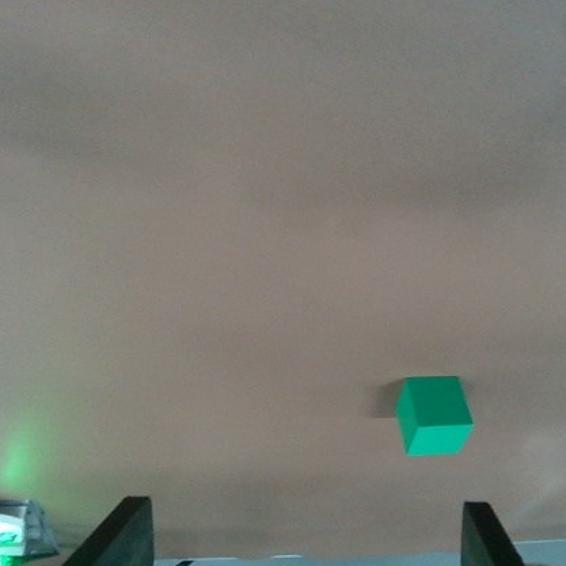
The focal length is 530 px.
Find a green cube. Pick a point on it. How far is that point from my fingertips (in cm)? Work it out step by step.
Where the fingertips would meet: at (307, 530), depth: about 16.4 cm
Green cube: at (435, 417), depth: about 43.6 cm
Ahead = object depth - fingertip depth = 43.6 - 16.4 = 27.2 cm
Right of the fingertips: about 8.8 cm
Down from the fingertips: about 0.9 cm
Distance = sqrt(ahead^2 + right^2 + down^2) = sqrt(27.2^2 + 8.8^2 + 0.9^2) = 28.6 cm
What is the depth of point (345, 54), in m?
0.248
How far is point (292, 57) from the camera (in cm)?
24.6
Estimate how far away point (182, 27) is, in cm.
23.1
